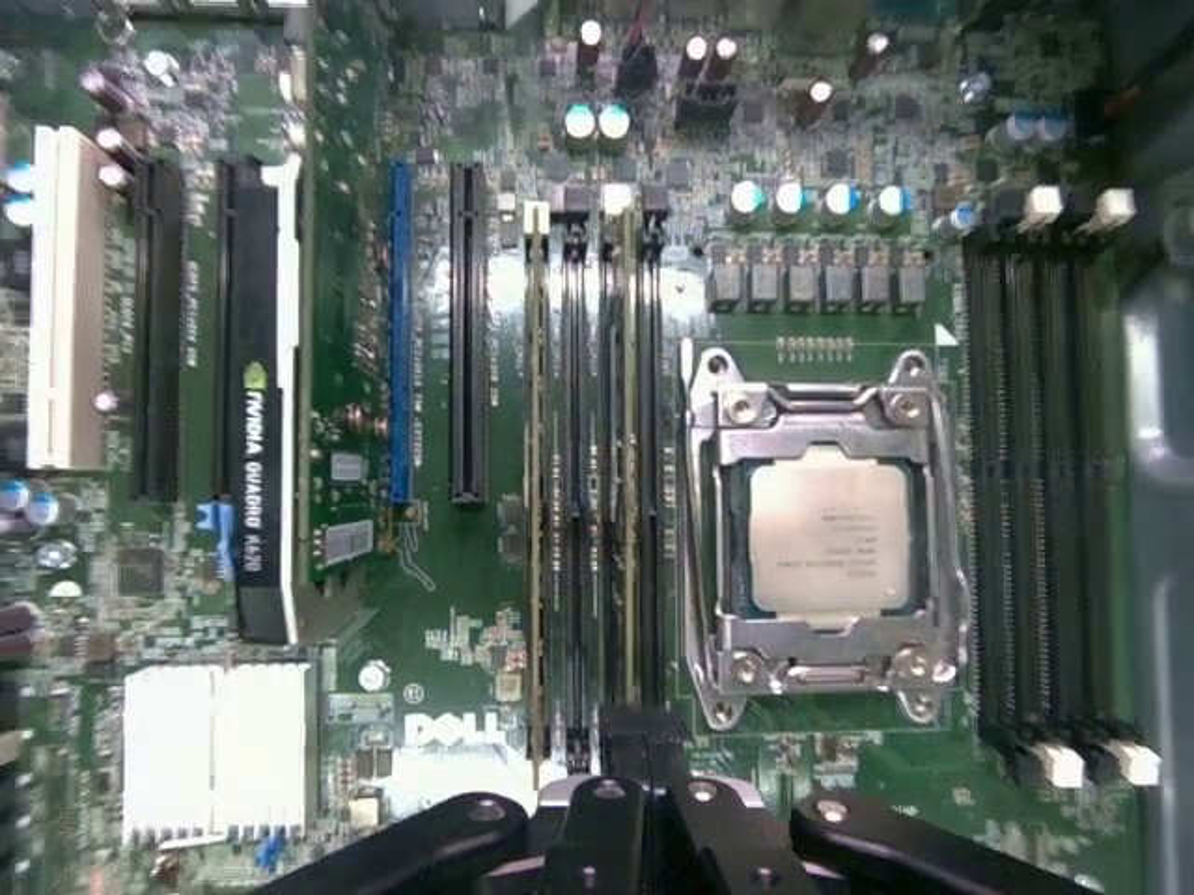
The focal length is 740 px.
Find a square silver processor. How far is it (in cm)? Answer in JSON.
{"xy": [823, 586], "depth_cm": 19.6}
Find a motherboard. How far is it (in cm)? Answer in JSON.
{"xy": [495, 371], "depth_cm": 20.1}
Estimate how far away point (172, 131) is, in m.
0.20
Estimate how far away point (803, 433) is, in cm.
19.9
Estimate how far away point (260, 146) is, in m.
0.20
